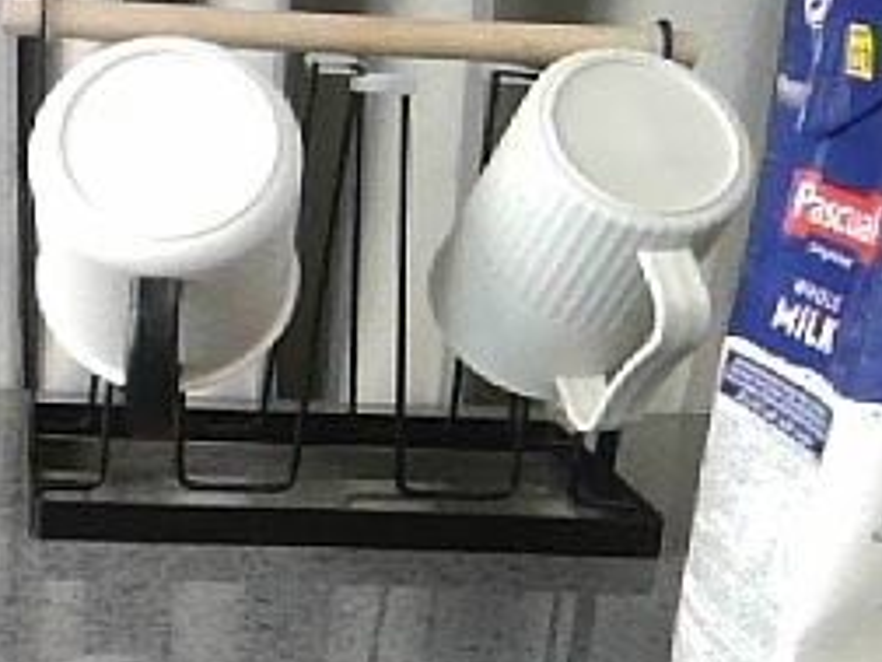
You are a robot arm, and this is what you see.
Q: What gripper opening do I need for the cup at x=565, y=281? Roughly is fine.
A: Approximately 0.08m
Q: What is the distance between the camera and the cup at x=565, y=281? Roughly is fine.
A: Approximately 0.56m
